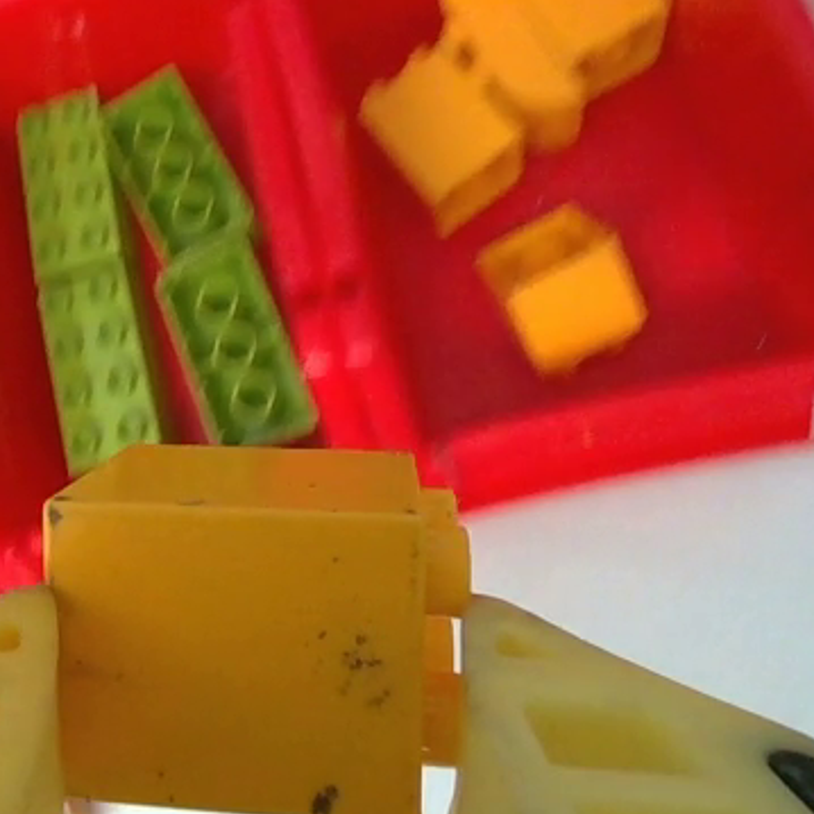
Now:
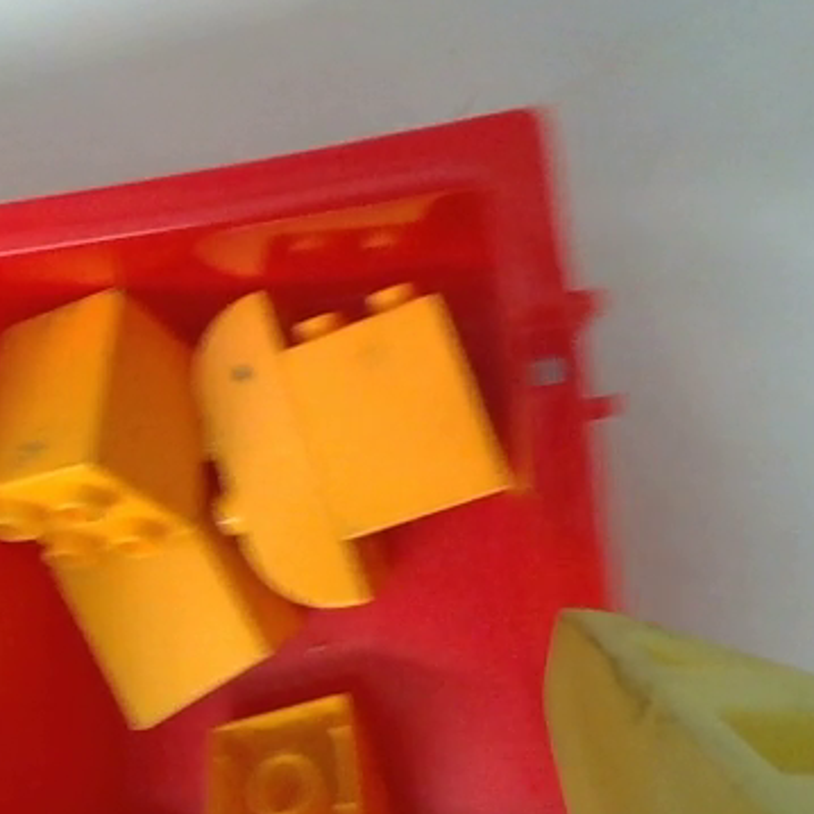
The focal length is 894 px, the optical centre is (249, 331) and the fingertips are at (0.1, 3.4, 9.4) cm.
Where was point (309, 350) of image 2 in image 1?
out of view
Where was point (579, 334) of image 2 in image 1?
out of view
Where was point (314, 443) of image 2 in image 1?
[532, 11]
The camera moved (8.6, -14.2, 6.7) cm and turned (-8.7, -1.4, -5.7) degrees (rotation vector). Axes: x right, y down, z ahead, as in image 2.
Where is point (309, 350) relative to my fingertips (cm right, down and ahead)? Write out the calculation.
Same point in image 1: out of view, so can't triangulate
Depth by eye ~ 17.4 cm
Right of the camera = (x - centre x) * depth / focal length = (309 - 249) * 17.4 / 894 = 1.2 cm
Down from the camera = (y - centre y) * depth / focal length = (350 - 331) * 17.4 / 894 = 0.4 cm
Offset = (right, down, depth) - fingertips = (1.2, 0.4, 17.4) - (0.1, 3.4, 9.4) = (1.1, -3.0, 8.0) cm
Is that point where the fingertips would close? no
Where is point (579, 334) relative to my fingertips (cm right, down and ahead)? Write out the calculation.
Same point in image 1: out of view, so can't triangulate
Depth by eye ~ 12.1 cm
Right of the camera = (x - centre x) * depth / focal length = (579 - 249) * 12.1 / 894 = 4.5 cm
Down from the camera = (y - centre y) * depth / focal length = (334 - 331) * 12.1 / 894 = 0.0 cm
Offset = (right, down, depth) - fingertips = (4.5, 0.0, 12.1) - (0.1, 3.4, 9.4) = (4.4, -3.4, 2.7) cm
Is that point where the fingertips would close? no
